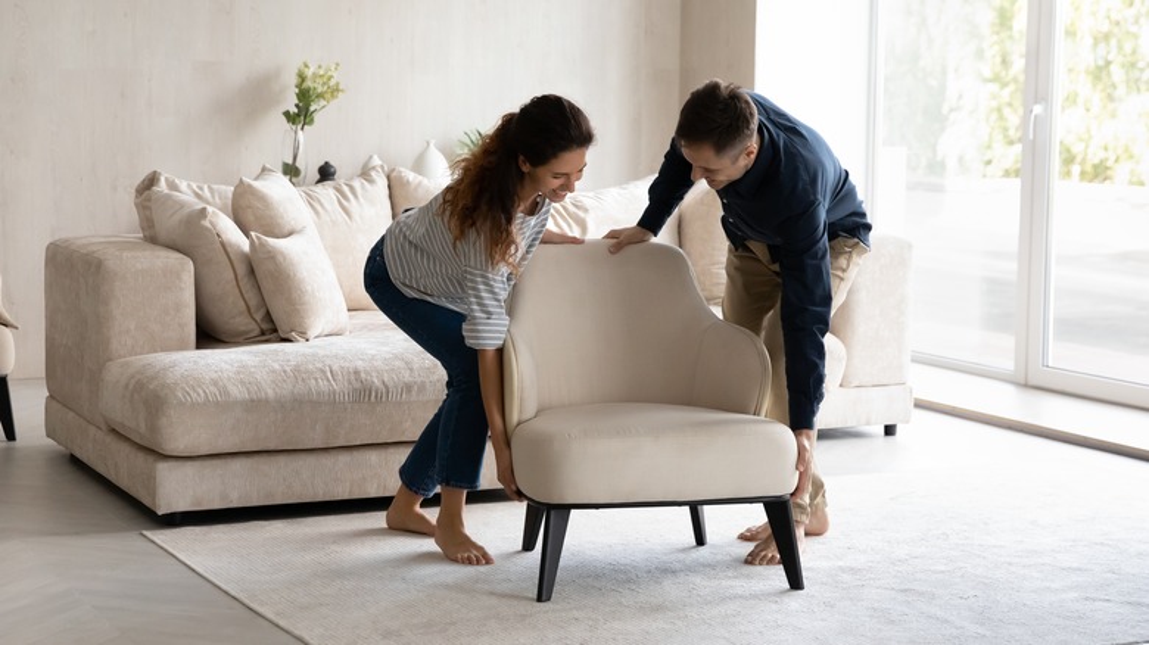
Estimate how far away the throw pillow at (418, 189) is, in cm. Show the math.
Opposite edges: (388, 186), (443, 186)
True span ≈ 18.7 cm
Span in the image = 443 - 388 = 55 px
Focal length ≈ 1450 px
Distance from the camera = focal length × true span / span in the image = 1450 × 18.7 / 55 = 493.0 cm
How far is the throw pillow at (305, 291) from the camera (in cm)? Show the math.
Opposite edges: (258, 233), (296, 341)
True span ≈ 32.8 cm
Span in the image = √((296 - 258)² + (341 - 233)²) = 114 px
Distance from the camera = focal length × true span / span in the image = 1450 × 32.8 / 114 = 417.2 cm
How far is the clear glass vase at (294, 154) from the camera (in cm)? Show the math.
Opposite edges: (295, 126), (291, 181)
True span ≈ 24.0 cm
Span in the image = √((295 - 291)² + (181 - 126)²) = 55 px
Distance from the camera = focal length × true span / span in the image = 1450 × 24.0 / 55 = 632.7 cm
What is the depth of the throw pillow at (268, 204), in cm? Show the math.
Opposite edges: (231, 208), (310, 209)
True span ≈ 23.4 cm
Span in the image = √((310 - 231)² + (209 - 208)²) = 79 px
Distance from the camera = focal length × true span / span in the image = 1450 × 23.4 / 79 = 429.5 cm
